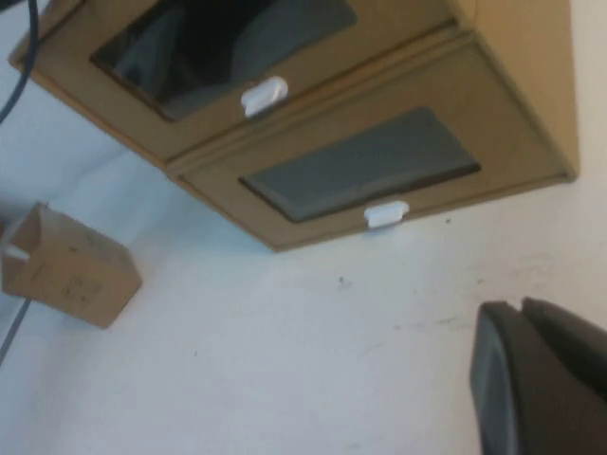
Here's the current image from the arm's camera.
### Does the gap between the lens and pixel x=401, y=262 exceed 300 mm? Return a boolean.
True

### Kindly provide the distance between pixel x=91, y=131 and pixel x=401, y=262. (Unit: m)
Somewhere around 0.87 m.

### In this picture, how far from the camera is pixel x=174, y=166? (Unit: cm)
About 48 cm from the camera.

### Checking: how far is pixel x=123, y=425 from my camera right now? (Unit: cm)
60 cm or so.

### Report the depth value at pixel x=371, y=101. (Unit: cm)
That's 36 cm.

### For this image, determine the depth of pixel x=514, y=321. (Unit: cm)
It's roughly 10 cm from the lens.

